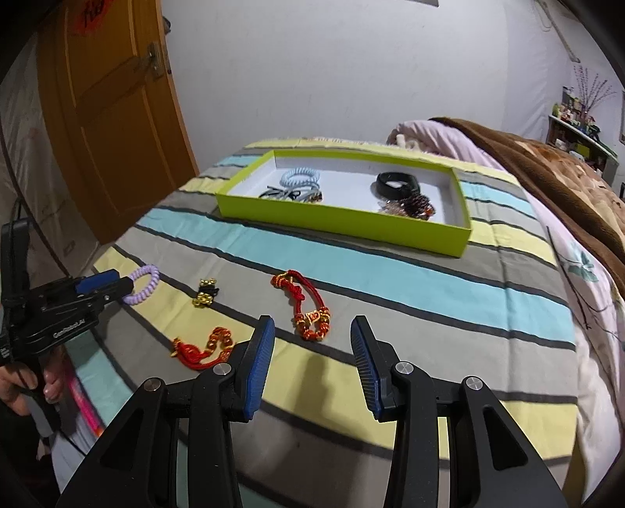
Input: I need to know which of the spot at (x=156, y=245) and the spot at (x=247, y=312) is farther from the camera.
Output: spot at (x=156, y=245)
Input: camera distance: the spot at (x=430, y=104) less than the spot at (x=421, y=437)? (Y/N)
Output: N
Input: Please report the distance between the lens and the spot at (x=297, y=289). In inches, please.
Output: 7.3
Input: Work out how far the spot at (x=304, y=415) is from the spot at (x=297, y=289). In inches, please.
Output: 3.7
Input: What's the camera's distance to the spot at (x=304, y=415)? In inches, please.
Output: 4.9
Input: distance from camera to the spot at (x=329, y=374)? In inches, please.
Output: 5.6
